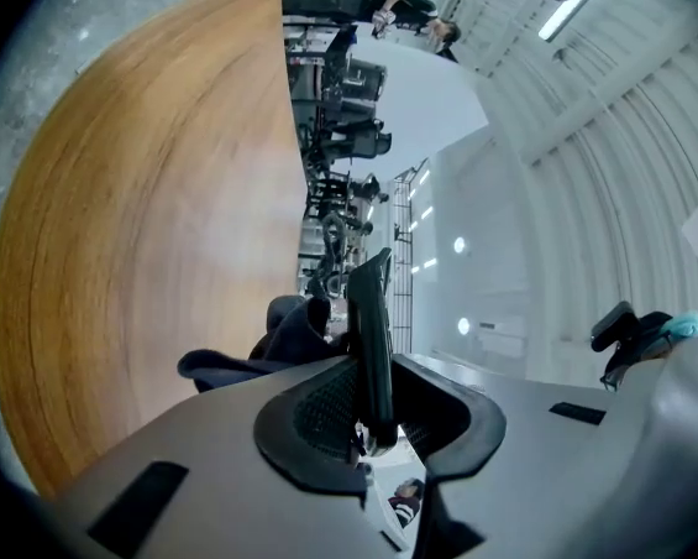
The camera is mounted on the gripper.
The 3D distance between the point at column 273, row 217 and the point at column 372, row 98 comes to 3.07 m.
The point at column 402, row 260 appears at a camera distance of 6.81 m.
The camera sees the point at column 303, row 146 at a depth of 2.04 m.
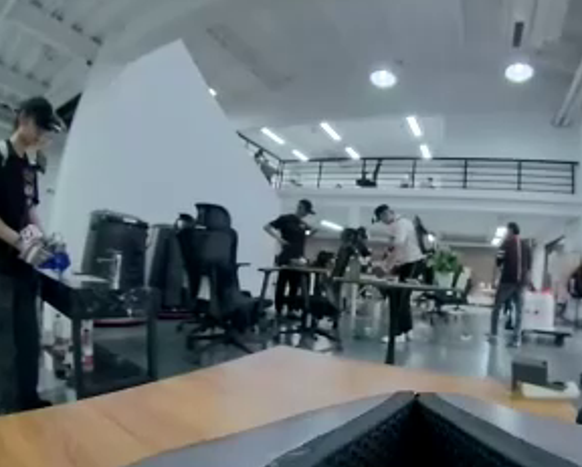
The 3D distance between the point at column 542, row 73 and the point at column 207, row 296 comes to 6.68 m.
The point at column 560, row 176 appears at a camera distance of 4.55 m.
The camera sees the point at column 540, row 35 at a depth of 3.50 m.
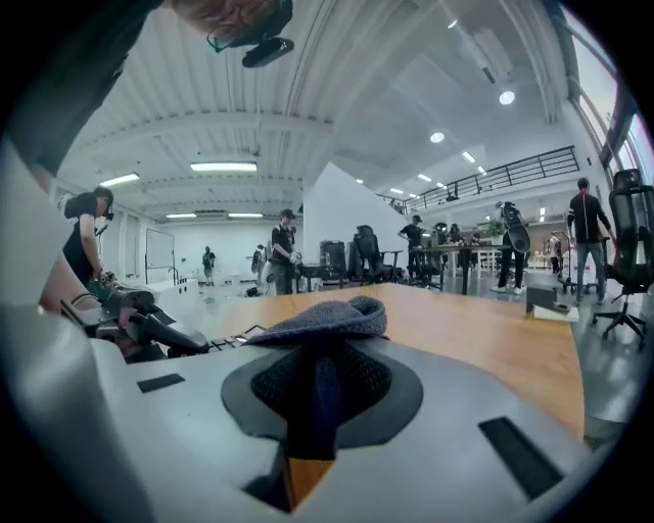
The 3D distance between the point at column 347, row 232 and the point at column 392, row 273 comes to 2.08 m.
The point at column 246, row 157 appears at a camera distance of 2.46 m.
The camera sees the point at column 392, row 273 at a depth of 2.22 m.
